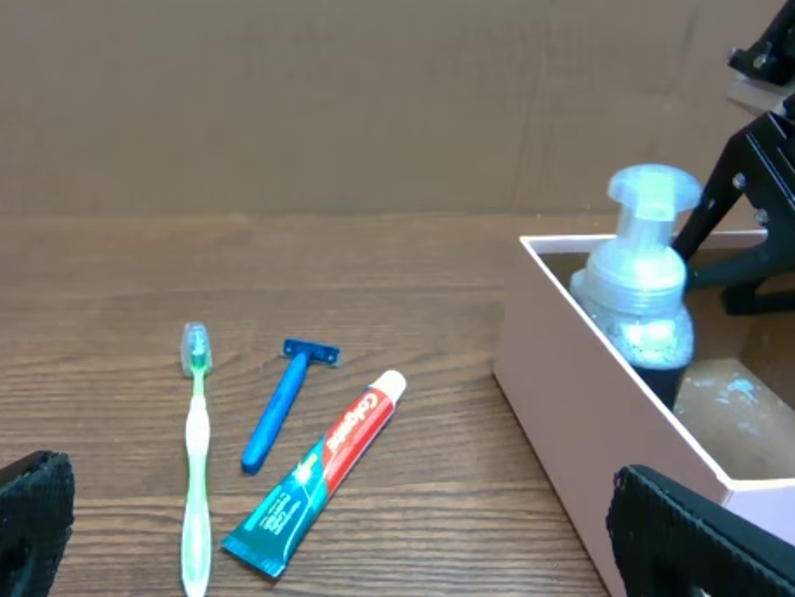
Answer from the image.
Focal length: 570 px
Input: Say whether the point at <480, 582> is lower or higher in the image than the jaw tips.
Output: The point at <480, 582> is lower in the image.
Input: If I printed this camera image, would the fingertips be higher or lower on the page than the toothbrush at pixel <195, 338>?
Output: The fingertips are lower in the camera image.
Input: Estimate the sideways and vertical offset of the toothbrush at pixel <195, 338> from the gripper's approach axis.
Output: Aligning the claw with the toothbrush at pixel <195, 338> in the gripper's frame takes 9.5 cm to the left and 12.5 cm down.
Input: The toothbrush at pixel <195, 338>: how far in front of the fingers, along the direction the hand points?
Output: Ignoring sideways offset, the toothbrush at pixel <195, 338> is ahead of the fingertips along the approach axis by 25.3 cm.
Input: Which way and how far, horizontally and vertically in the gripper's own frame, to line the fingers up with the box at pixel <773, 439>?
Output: To line the gripper up with the box at pixel <773, 439> in its own frame, it should move 26.2 cm to the right and 15.9 cm down.
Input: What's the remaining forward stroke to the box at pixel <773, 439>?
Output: Along where the gripper points, the separation between its tips and the box at pixel <773, 439> is 19.2 cm.
